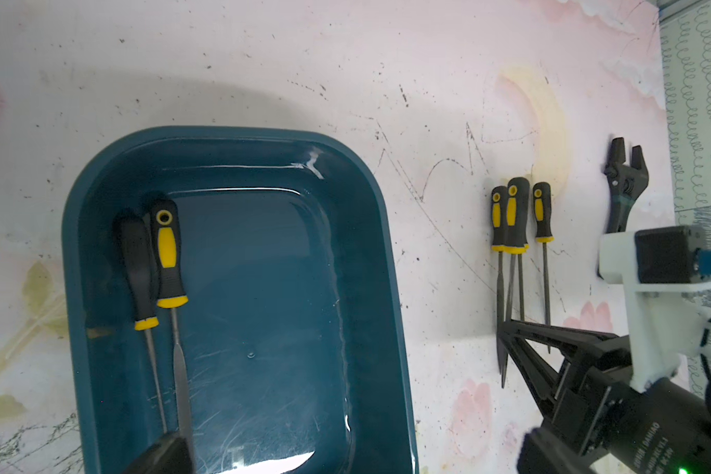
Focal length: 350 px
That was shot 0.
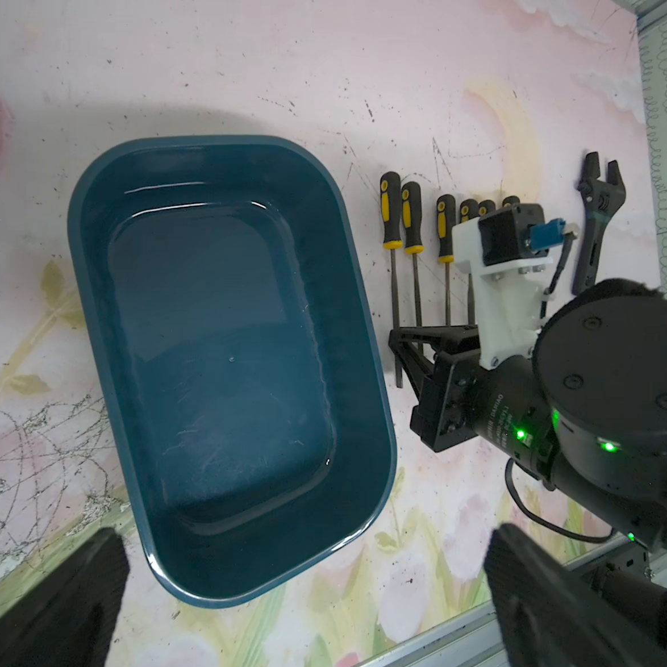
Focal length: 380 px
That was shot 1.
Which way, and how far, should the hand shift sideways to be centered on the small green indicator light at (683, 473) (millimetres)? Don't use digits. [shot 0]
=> right by one hundred seventy-eight millimetres
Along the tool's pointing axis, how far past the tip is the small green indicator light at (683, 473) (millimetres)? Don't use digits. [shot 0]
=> fifty-six millimetres
